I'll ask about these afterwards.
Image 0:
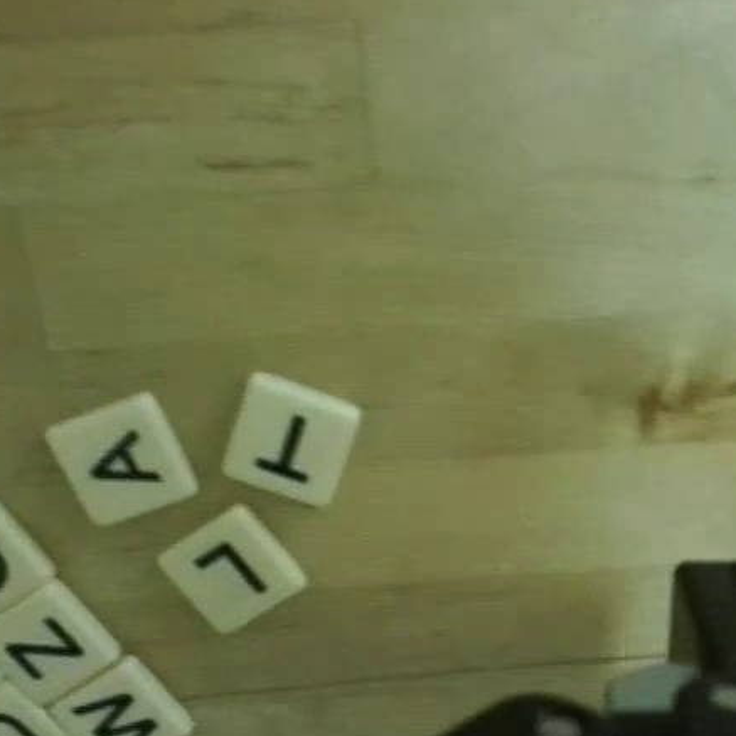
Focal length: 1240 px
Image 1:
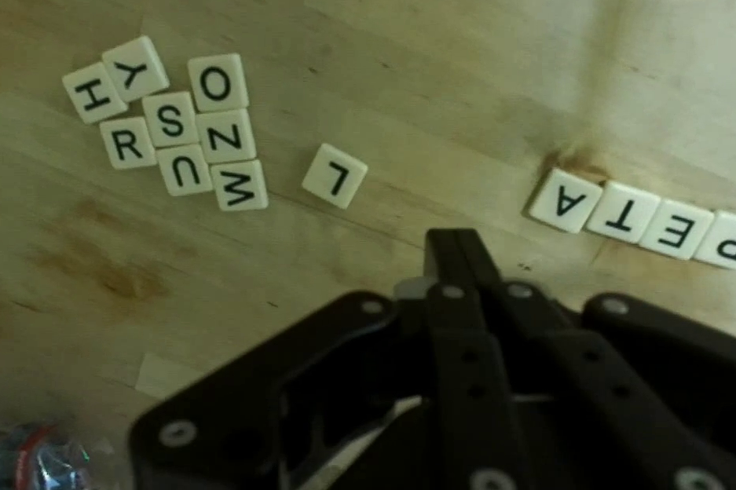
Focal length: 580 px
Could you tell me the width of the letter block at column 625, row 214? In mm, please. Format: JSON {"value_mm": 18}
